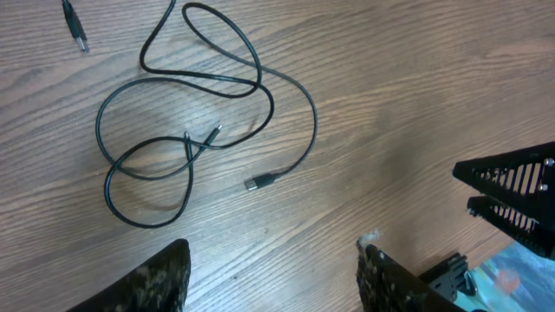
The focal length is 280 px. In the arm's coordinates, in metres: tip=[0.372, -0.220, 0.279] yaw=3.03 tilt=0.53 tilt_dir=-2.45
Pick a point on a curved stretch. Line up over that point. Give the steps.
Curved stretch: at (205, 146)
Spot straight below the gripper: (191, 165)
Gap right in the picture ≈ 0.016 m
Gap up in the picture ≈ 0.024 m
Picture right, in the arm's axes = (cos(yaw), sin(yaw)) = (cos(3.03), sin(3.03)) = (-0.994, 0.111)
Picture up, in the arm's axes = (-sin(yaw), cos(yaw)) = (-0.111, -0.994)
Move = gap right * picture right + gap up * picture up = 0.016 * (-0.994, 0.111) + 0.024 * (-0.111, -0.994) = (-0.019, -0.022) m
New position = tip + move = (0.372, -0.220) + (-0.019, -0.022) = (0.353, -0.242) m
Length of the move = sqrt((-0.019)^2 + (-0.022)^2) = 0.029 m
Already lined up (within 0.02 m)? 0.029 >= 0.02, so no
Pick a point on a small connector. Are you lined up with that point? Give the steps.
Small connector: at (263, 180)
Spot straight below the gripper: (191, 165)
Gap right in the picture ≈ 0.096 m
Gap up in the picture ≈ -0.024 m
Picture right, in the arm's axes = (cos(yaw), sin(yaw)) = (cos(3.03), sin(3.03)) = (-0.994, 0.111)
Picture up, in the arm's axes = (-sin(yaw), cos(yaw)) = (-0.111, -0.994)
Move = gap right * picture right + gap up * picture up = 0.096 * (-0.994, 0.111) + (-0.024) * (-0.111, -0.994) = (-0.093, 0.035) m
New position = tip + move = (0.372, -0.220) + (-0.093, 0.035) = (0.279, -0.185) m
Length of the move = sqrt((-0.093)^2 + 0.035^2) = 0.099 m
Lined up (within 0.02 m)? 0.099 >= 0.02, so no
